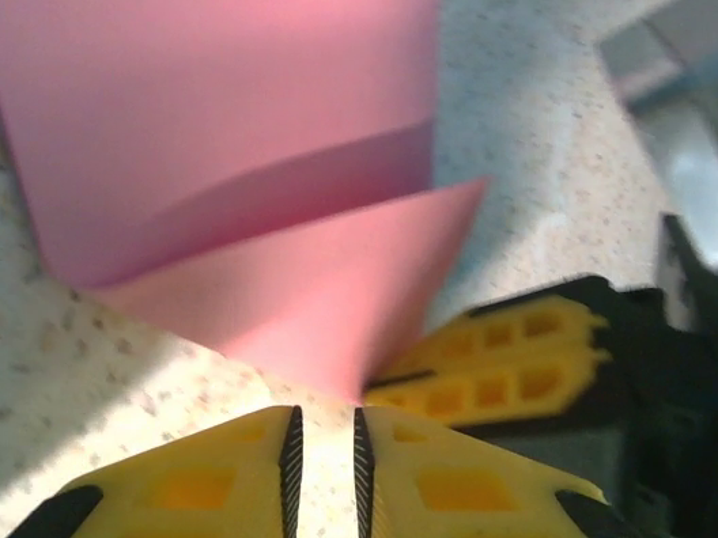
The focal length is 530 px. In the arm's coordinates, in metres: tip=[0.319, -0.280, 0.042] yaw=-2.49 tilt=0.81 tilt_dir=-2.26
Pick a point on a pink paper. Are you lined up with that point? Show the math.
Pink paper: pixel (214, 79)
Going straight down, the gripper lands at: (228, 367)
Gap right in the image ≈ 0.000 m
Gap up in the image ≈ 0.059 m
Image right, in the arm's axes = (cos(yaw), sin(yaw)) = (cos(-2.49), sin(-2.49)) = (-0.795, -0.606)
Image up, in the arm's axes = (-sin(yaw), cos(yaw)) = (0.606, -0.795)
Move = gap right · image right + gap up · image up = 0.000 · (-0.795, -0.606) + 0.059 · (0.606, -0.795) = (0.036, -0.047) m
Goal = tip + move = (0.319, -0.280) + (0.036, -0.047) = (0.355, -0.327) m
Distance to move = √(0.036² + (-0.047)²) = 0.059 m
Lined up (within 0.02 m)? 0.059 ≥ 0.02, so no
